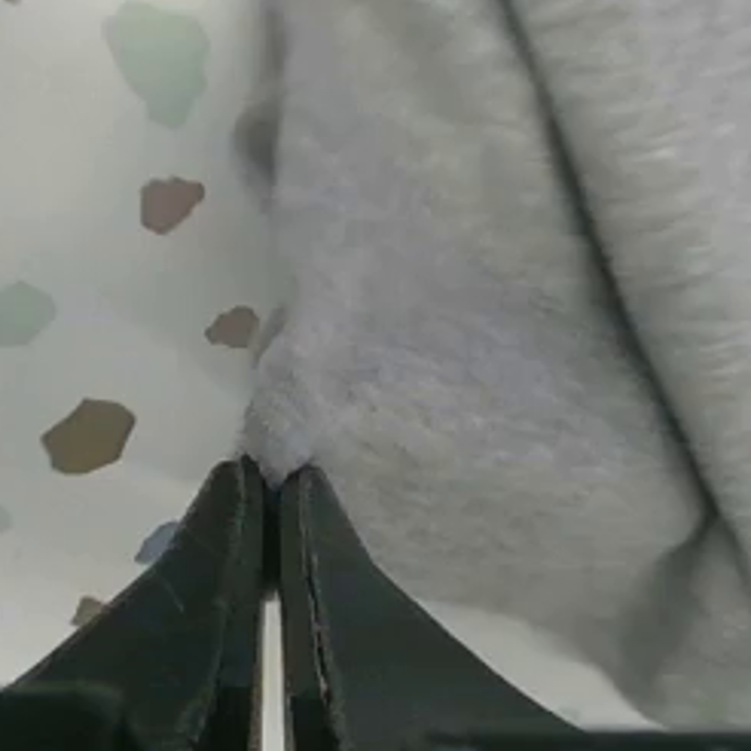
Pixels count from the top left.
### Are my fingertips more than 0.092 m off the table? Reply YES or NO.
NO.

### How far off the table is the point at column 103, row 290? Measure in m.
About 0.000 m.

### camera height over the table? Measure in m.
About 0.193 m.

